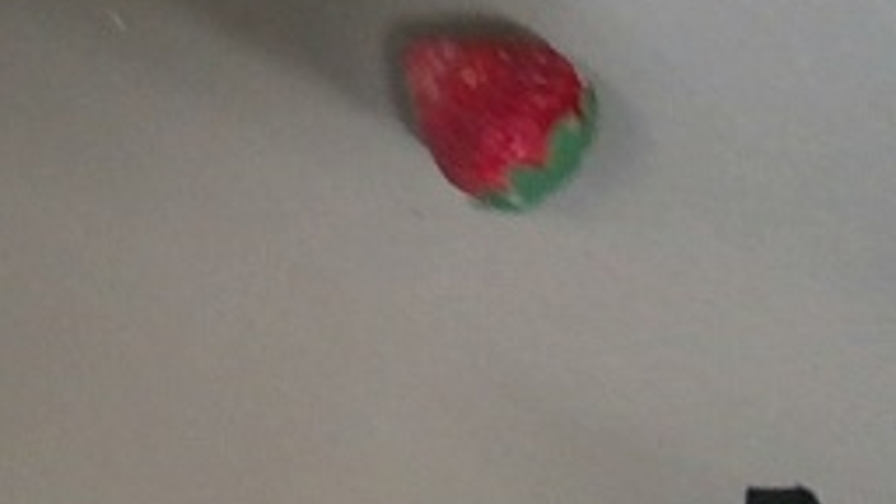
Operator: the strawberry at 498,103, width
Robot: 3.3 centimetres.
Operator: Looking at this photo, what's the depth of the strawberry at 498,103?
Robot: 24.9 centimetres.
